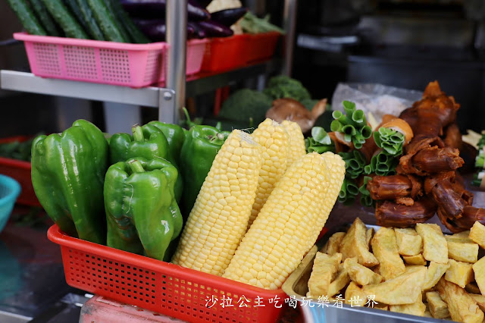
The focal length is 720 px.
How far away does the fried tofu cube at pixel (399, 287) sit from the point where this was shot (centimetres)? 73.9
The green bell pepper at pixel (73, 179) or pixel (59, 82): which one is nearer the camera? green bell pepper at pixel (73, 179)
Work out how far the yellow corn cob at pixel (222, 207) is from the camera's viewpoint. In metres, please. 0.775
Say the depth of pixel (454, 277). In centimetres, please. 76.4
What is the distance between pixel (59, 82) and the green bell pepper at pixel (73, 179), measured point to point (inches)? 13.1
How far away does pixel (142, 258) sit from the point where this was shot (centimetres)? 76.9
